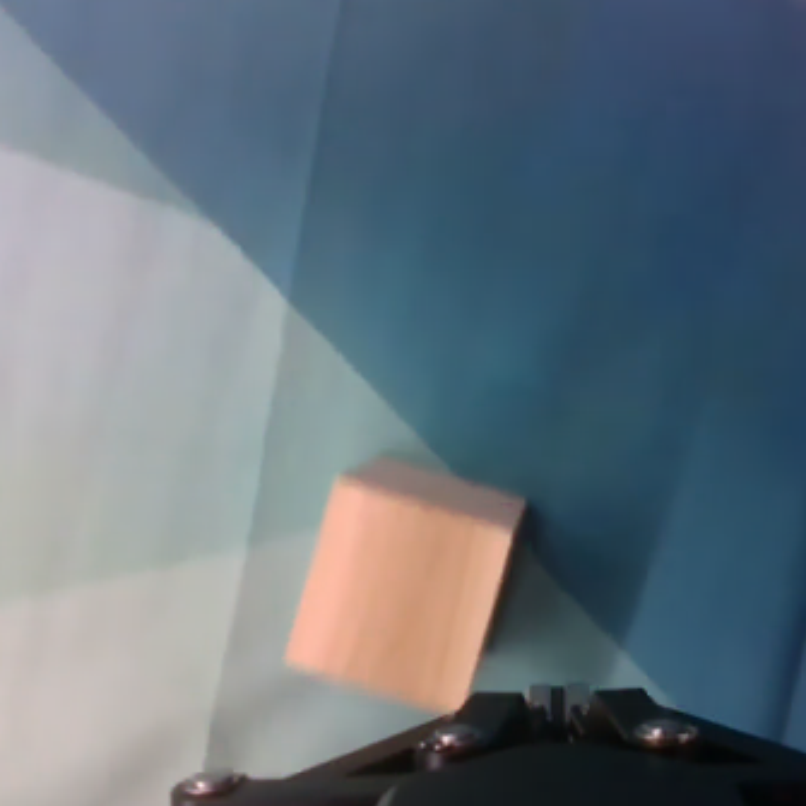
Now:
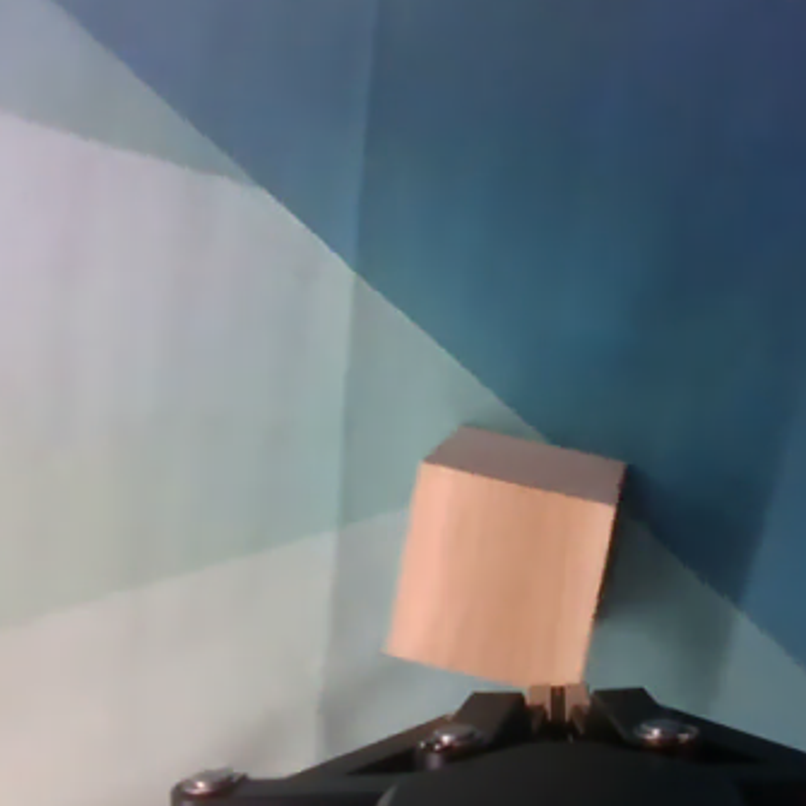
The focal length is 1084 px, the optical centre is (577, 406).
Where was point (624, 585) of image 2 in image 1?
[511, 617]
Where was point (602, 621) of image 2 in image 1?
[488, 649]
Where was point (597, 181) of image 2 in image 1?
[518, 241]
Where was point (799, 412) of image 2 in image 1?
[686, 464]
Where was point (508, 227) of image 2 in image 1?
[434, 276]
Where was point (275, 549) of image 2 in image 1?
[185, 563]
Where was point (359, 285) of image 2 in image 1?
[291, 315]
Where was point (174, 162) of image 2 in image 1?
[126, 191]
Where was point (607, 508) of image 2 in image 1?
[505, 537]
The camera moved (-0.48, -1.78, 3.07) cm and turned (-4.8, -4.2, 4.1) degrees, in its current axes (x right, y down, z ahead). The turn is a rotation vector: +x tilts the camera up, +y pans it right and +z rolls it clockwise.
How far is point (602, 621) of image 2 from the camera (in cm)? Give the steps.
Match in image 1: (488, 649)
Lens distortion: small
Without the rotation = (488, 649) rotated by (4.8, 4.2, -4.1) degrees = (582, 557)
Shift in y = 557 - 621 = -64 px
Pixels from centre = 557 - 406 = 151 px
Depth = (focal length * move down - pixels from centre * move ahead) / shift = (1084 * (-1.78) - 151 * 3.07) / (-64) = (-1929.52 - 463.57) / (-64) = -2393.09 / (-64) = 37.4 cm
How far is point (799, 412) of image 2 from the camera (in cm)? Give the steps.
Match in image 1: (686, 464)
Lens distortion: small
Without the rotation = (686, 464) rotated by (4.8, 4.2, -4.1) degrees = (768, 362)
Shift in y = 362 - 412 = -50 px
Pixels from centre = 362 - 406 = -44 px
Depth = (focal length * move down - pixels from centre * move ahead) / shift = (1084 * (-1.78) - (-44) * 3.07) / (-50) = (-1929.52 - (-135.08)) / (-50) = -1794.44 / (-50) = 35.9 cm
